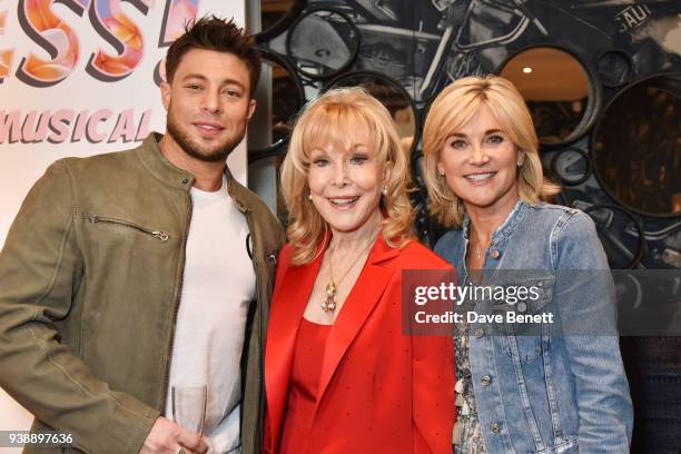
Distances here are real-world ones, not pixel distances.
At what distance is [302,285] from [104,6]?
160 centimetres

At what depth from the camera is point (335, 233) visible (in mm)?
2352

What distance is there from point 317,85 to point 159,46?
2.67 feet

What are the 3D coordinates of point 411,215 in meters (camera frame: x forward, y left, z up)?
(2.28, -0.23, 0.04)

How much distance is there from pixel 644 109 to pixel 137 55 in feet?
7.67

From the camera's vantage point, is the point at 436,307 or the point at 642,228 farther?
the point at 642,228

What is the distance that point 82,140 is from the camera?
9.75 feet

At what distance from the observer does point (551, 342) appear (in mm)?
2045

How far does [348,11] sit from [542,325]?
2020 millimetres

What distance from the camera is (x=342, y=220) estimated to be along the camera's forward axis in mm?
2213

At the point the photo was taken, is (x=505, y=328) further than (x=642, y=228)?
No

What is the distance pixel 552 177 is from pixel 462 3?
37.2 inches

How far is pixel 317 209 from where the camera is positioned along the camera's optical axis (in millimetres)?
2377

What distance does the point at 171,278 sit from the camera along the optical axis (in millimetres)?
2230

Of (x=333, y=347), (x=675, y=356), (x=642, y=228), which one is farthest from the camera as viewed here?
(x=642, y=228)

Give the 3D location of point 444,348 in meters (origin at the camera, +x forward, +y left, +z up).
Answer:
(2.06, -0.30, -0.36)

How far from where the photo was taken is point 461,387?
2105mm

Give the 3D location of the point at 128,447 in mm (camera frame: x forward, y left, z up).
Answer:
(2021, 608, -634)

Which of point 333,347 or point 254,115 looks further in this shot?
point 254,115

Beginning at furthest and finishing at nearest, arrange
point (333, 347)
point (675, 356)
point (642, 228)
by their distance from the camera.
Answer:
point (642, 228) → point (675, 356) → point (333, 347)

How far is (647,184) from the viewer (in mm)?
3322

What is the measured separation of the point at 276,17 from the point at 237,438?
2.08 m

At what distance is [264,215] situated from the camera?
2.64m
